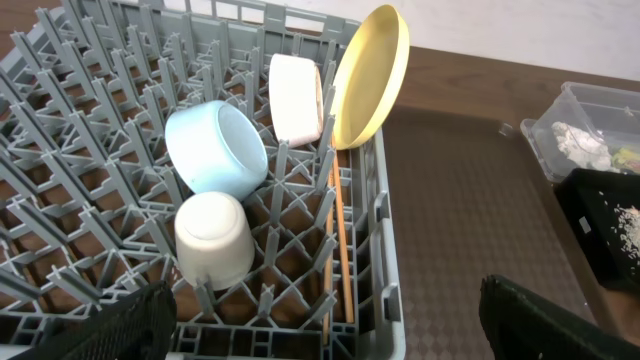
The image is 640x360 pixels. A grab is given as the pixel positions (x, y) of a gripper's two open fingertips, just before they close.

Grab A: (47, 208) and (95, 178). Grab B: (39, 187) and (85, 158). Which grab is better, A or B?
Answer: B

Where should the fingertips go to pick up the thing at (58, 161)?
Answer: [[30, 174], [93, 172]]

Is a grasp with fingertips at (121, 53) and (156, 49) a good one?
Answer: Yes

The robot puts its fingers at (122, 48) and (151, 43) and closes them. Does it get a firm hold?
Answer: Yes

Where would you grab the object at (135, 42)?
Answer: [[126, 53], [152, 50]]

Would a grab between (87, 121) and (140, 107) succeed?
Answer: No

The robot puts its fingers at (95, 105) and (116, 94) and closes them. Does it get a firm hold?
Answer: Yes

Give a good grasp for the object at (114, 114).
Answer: [[91, 97], [121, 102]]

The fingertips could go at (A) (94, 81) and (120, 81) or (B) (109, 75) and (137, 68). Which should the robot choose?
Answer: B

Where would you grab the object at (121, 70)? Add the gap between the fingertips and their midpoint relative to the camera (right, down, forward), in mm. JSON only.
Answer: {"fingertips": [[105, 65], [143, 75]], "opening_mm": 50, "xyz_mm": [-260, -144, 420]}

